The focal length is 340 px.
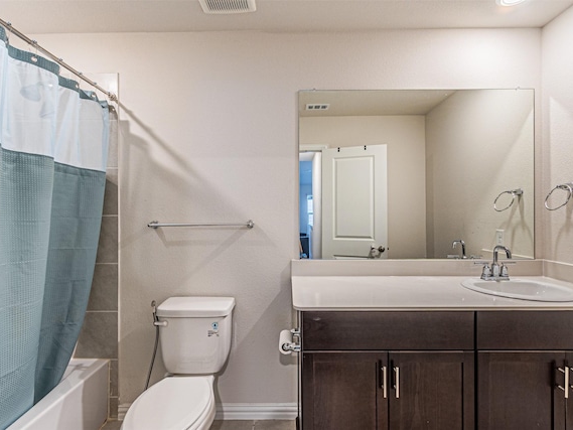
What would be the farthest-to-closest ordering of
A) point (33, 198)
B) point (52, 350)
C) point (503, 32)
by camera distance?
point (503, 32)
point (52, 350)
point (33, 198)

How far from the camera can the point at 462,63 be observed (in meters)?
2.01

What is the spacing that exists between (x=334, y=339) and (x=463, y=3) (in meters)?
1.83

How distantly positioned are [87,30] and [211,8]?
0.86 meters

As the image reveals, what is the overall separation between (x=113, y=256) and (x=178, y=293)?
17.8 inches

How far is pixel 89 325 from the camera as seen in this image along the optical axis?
1998 millimetres

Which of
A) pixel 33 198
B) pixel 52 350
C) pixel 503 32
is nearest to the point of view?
pixel 33 198

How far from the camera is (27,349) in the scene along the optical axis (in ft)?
4.33

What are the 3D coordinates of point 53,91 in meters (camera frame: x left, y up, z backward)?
(1.00, 0.53, -1.44)

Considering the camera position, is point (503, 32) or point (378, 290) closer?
point (378, 290)

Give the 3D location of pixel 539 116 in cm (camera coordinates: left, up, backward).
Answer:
(-150, 59, -199)

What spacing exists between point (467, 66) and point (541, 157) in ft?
2.26

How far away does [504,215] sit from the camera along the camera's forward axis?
1984 mm

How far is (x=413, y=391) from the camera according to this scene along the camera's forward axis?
4.56 feet

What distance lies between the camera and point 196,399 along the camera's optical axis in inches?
58.5

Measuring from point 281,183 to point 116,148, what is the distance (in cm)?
101

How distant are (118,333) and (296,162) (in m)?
1.49

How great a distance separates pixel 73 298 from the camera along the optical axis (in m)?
1.72

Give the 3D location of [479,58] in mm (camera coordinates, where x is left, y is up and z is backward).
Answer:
(-1155, 933, -2004)

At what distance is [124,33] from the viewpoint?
201 cm

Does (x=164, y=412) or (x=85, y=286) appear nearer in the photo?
(x=164, y=412)

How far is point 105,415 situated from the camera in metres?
1.96

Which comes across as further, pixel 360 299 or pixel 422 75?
pixel 422 75
